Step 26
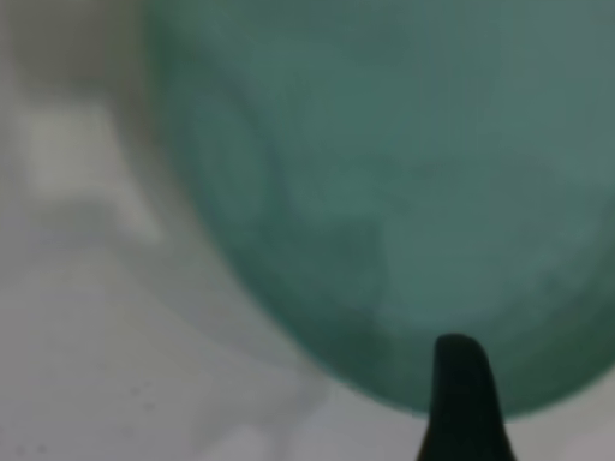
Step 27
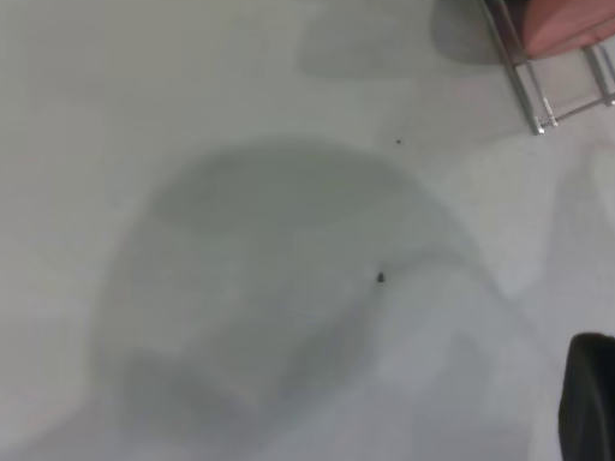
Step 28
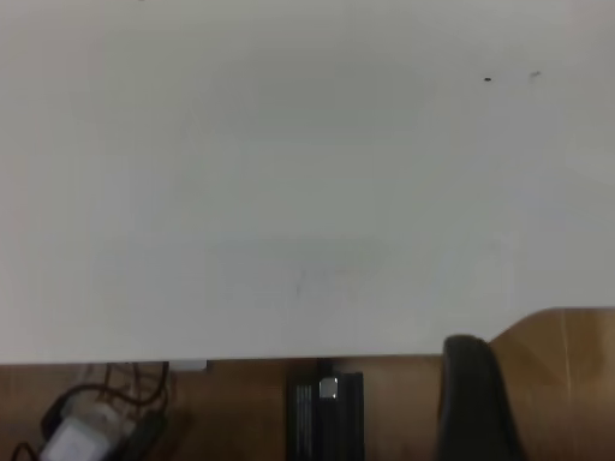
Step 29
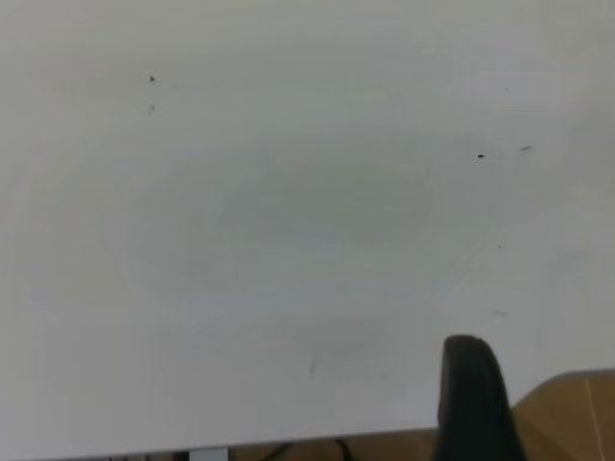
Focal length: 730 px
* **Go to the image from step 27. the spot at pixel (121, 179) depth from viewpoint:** 9.7 inches
